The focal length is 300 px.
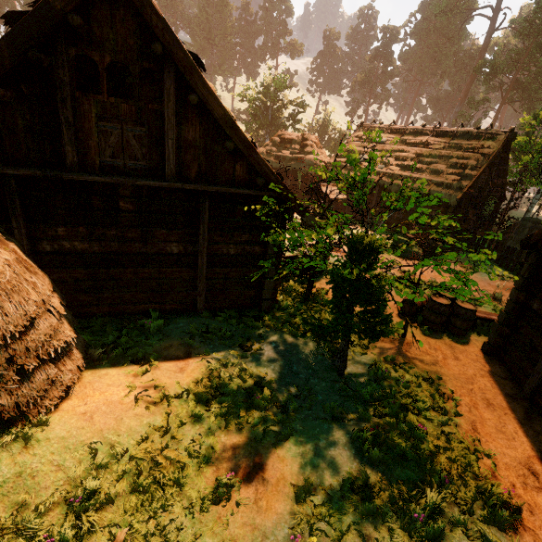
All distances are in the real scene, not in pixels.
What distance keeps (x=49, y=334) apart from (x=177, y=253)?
3.67 meters

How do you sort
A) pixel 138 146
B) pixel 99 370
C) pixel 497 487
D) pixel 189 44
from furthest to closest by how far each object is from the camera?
pixel 189 44 > pixel 138 146 > pixel 99 370 > pixel 497 487

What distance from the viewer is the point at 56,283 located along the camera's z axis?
298 inches

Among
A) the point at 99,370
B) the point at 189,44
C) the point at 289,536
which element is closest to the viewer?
the point at 289,536

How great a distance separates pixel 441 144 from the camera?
21353mm

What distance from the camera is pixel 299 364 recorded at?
295 inches

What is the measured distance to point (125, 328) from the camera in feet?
25.3

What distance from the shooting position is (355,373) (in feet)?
24.7

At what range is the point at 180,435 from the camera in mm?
5281

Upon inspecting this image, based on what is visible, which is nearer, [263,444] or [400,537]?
[400,537]

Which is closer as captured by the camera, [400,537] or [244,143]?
[400,537]

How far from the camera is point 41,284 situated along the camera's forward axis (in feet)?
16.6

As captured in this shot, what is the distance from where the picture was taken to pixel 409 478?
5029 millimetres

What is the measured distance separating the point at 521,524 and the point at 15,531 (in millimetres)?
7107

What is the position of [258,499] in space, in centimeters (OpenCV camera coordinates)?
(-19, 349, 458)

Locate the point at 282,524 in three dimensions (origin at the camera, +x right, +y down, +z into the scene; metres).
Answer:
(0.17, 3.62, 4.27)

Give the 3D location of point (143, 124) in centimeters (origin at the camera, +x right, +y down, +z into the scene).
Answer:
(-298, -344, 702)

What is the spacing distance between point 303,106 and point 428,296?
34.0 m

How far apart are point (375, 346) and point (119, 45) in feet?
31.8

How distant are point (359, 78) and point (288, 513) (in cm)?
6473

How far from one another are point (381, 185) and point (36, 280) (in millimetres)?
22459

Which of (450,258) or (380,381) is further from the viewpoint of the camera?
(380,381)

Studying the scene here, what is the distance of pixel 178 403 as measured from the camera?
5.87m
